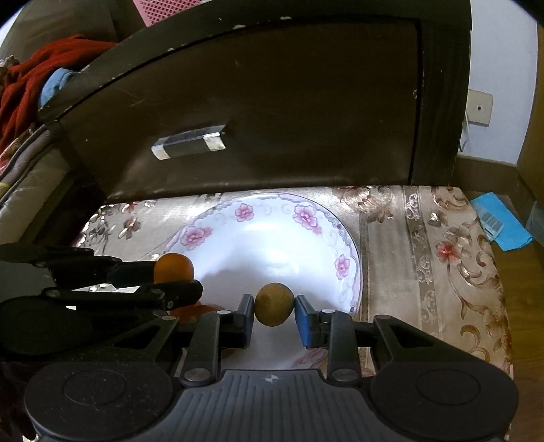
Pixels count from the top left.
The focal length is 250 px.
- the surface at column 259, row 407 vs the surface at column 325, row 224 farther: the surface at column 325, row 224
- distance from the surface at column 166, row 58 to the surface at column 482, row 180: 31.6 in
- the surface at column 325, row 224 to the surface at column 150, row 214 straight line: 9.4 in
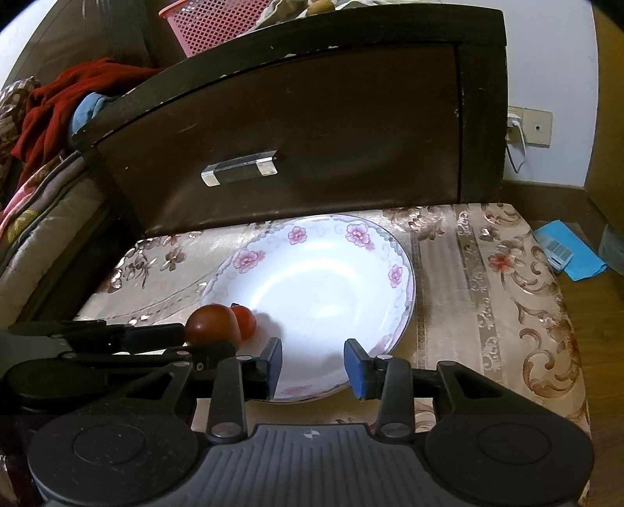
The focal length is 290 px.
- the surface at column 559, row 246 vs the surface at column 302, row 131 farther: the surface at column 559, row 246
- distance from the surface at column 321, row 194 to the surface at column 518, row 363: 9.7 in
- the surface at column 447, row 190 to the surface at column 208, row 137 straight line: 10.1 in
